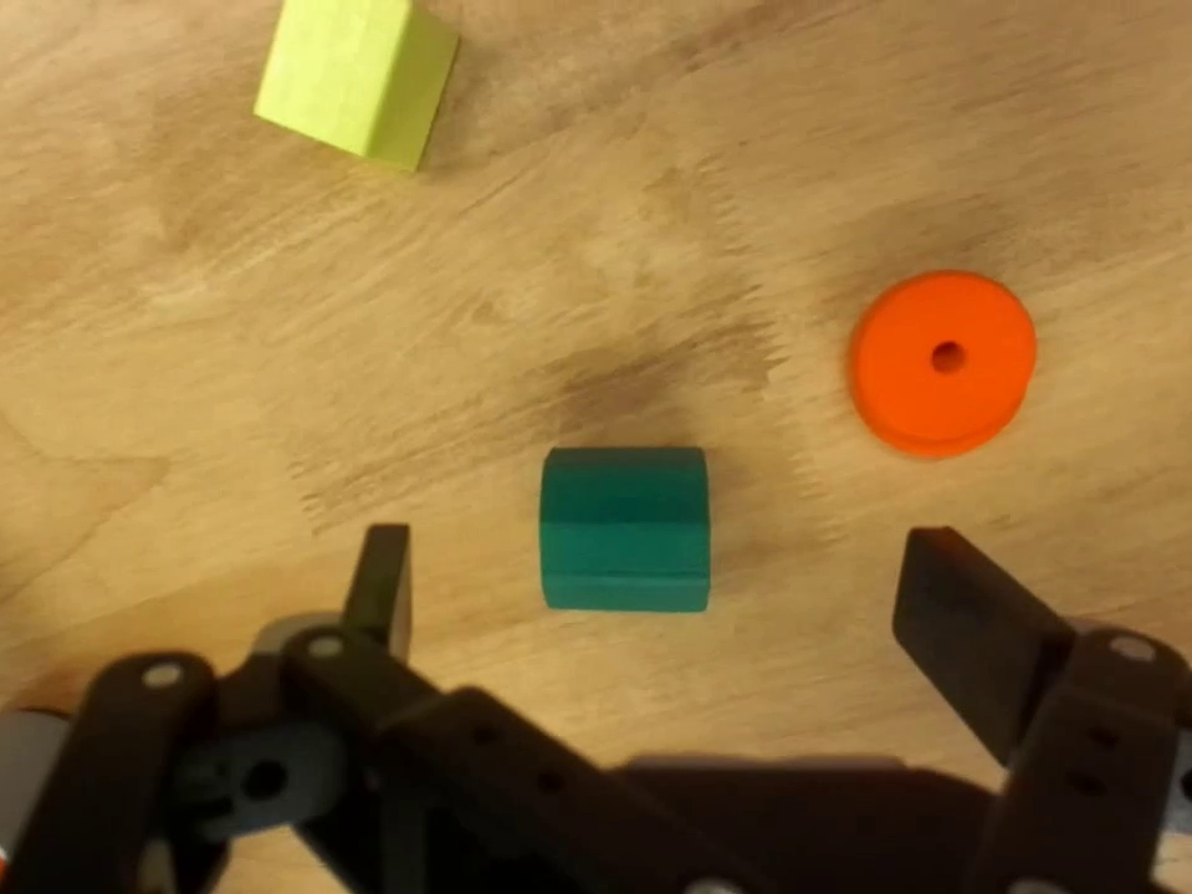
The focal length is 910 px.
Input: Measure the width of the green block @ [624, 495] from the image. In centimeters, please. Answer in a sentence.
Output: For the green block @ [624, 495], the width is 3.7 centimetres.
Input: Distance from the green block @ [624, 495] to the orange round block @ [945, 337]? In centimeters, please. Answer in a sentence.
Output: The actual distance between the orange round block @ [945, 337] and the green block @ [624, 495] is close to 7.7 centimetres.
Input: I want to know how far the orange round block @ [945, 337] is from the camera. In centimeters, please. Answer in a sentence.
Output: Along the camera's viewing axis, the orange round block @ [945, 337] is 19.7 centimetres out.
